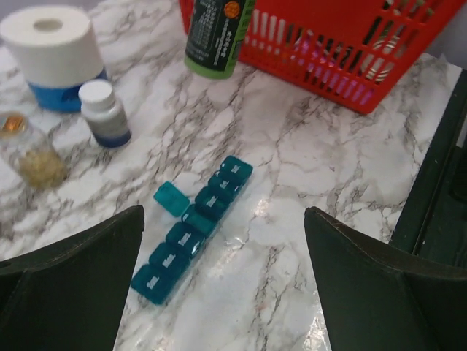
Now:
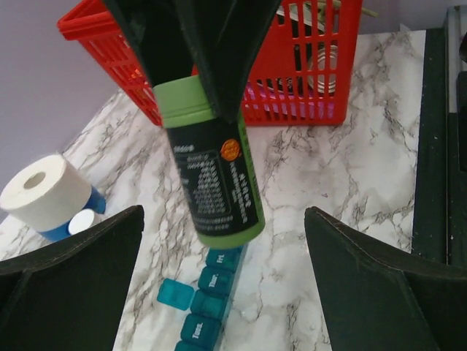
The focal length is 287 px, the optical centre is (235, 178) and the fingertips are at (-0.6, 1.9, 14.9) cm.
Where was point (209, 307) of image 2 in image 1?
[199, 223]
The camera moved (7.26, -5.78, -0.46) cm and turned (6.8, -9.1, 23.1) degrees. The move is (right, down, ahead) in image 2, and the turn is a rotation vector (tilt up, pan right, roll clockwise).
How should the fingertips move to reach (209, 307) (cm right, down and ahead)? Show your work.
In image 1: (199, 223)
Lens distortion: small
Corrected for the turn = (199, 223) rotated by (-6.8, 9.1, -23.1) degrees = (271, 259)
Shift in x = 271 - 209 = 62 px
Pixels from centre = 271 - 235 = 36 px
Depth = (focal length × move right - pixels from centre × move ahead) / shift = (287 × 7.26 - 36 × (-0.46)) / 62 = (2083.62 - (-16.56)) / 62 = 2100.18 / 62 = 33.9 cm
Right of the camera = (x - centre x) × depth / focal length = (209 - 235) × 33.9 / 287 = -3.1 cm
Down from the camera = (y - centre y) × depth / focal length = (307 - 178) × 33.9 / 287 = 15.2 cm
From the fingertips = (right, down, depth) - fingertips = (-3.1, 15.2, 33.9) - (-0.6, 1.9, 14.9) = (-2.5, 13.3, 19.0) cm
Between the fingers? no
